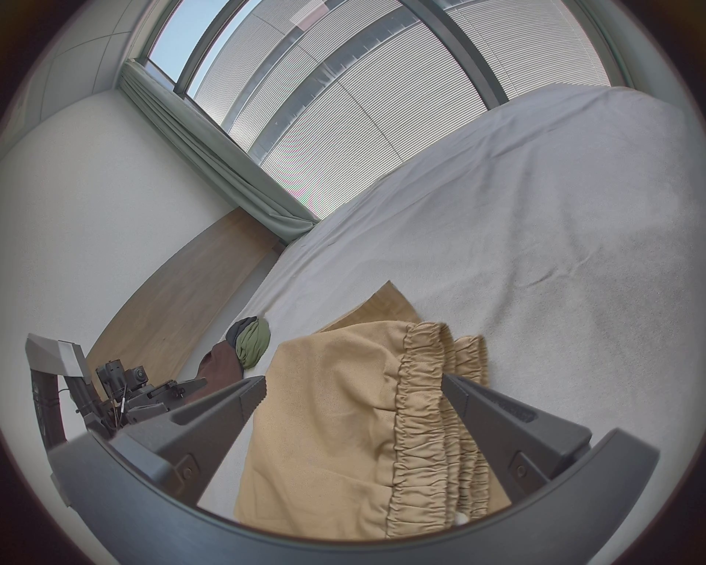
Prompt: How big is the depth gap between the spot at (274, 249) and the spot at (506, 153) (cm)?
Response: ~104 centimeters

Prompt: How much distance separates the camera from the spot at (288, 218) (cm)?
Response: ~117 centimeters

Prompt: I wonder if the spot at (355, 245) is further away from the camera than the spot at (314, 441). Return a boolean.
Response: true

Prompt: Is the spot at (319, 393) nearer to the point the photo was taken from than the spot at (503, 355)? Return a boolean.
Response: false

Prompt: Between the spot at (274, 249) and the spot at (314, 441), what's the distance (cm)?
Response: ~133 centimeters

